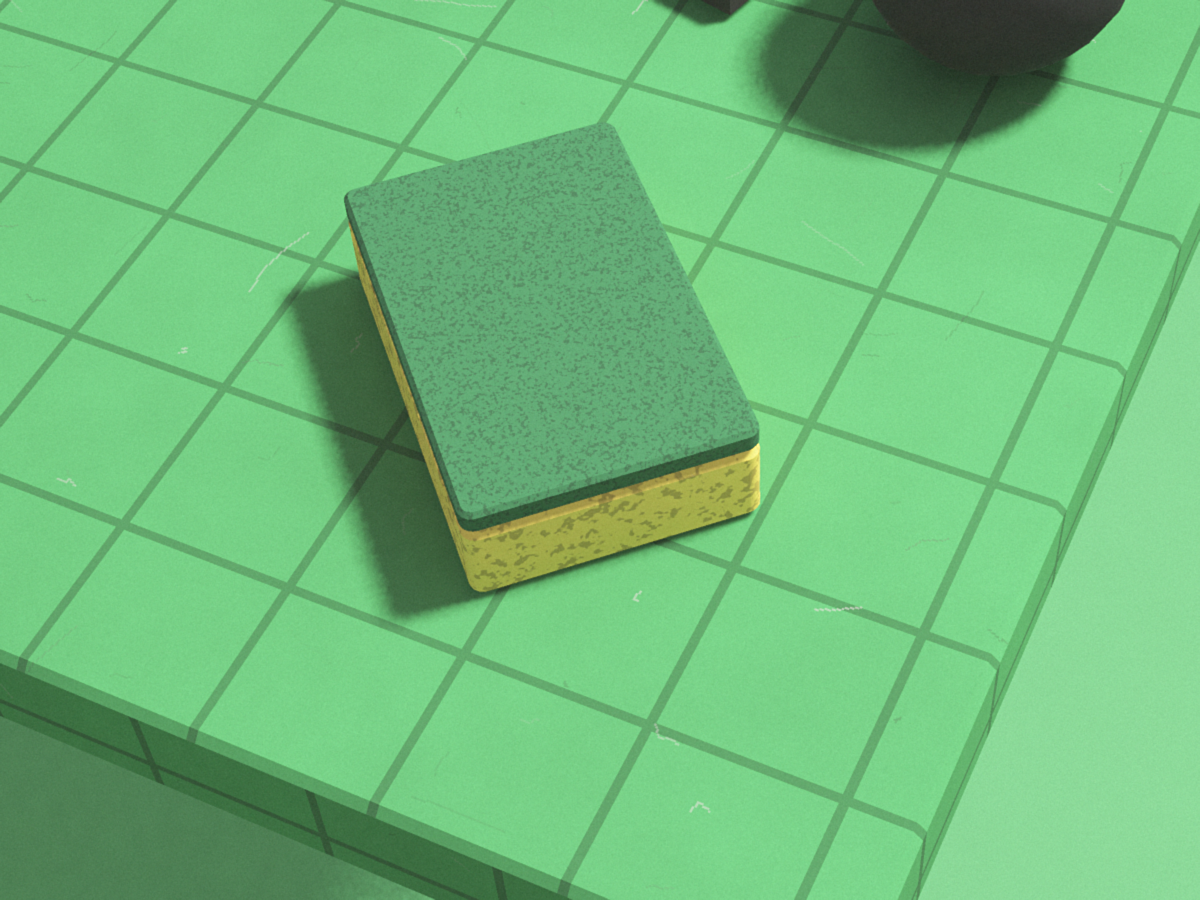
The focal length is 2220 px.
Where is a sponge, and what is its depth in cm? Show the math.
Location: (552, 356)
Edges: (405, 402), (697, 298)
Span in pixels = √((697 − 405)² + (402 − 298)²) = 310 px
Physical span ≈ 6.4 cm
Depth = focal length × physical span / span in pixels = 2220 × 6.4 / 310 = 45.8 cm
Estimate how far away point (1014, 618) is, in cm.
44.1
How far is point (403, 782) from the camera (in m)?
0.425
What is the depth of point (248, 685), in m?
0.440
